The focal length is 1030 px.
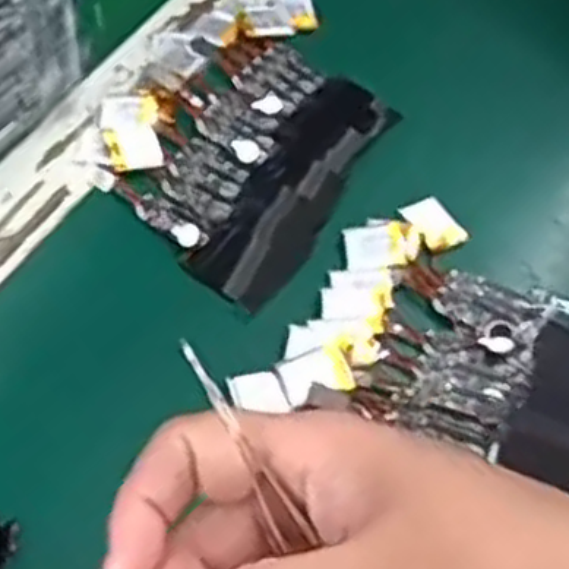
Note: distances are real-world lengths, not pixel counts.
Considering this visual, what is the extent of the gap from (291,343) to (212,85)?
14.4 cm

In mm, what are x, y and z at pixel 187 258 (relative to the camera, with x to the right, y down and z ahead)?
(-39, -11, 409)

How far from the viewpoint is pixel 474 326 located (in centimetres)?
40.0

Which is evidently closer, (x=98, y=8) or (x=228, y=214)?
(x=228, y=214)

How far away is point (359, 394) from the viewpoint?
374 mm

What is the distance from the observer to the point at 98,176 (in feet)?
1.400

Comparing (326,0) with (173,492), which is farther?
(326,0)

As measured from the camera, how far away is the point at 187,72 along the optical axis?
464 millimetres

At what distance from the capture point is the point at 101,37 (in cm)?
56.6

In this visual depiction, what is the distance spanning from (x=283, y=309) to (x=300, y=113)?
0.351 ft

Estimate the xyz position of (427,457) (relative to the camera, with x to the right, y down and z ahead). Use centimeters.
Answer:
(3.4, 4.2, 24.9)

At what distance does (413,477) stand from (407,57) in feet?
1.461

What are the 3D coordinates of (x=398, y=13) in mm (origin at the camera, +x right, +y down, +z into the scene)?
(70, -166, 638)

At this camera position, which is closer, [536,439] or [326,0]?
[536,439]

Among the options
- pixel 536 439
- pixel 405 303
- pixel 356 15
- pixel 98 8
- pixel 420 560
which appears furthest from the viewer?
pixel 356 15

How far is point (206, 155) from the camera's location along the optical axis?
1.439 ft

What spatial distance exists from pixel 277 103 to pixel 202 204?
0.221ft

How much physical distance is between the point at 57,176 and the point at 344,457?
230 millimetres

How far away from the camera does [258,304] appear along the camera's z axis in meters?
0.401

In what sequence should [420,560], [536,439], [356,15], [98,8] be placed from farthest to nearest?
[356,15] > [98,8] > [536,439] > [420,560]

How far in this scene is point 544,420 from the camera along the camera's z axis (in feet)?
1.222

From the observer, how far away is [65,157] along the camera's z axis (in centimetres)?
43.6

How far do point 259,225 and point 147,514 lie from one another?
0.190m
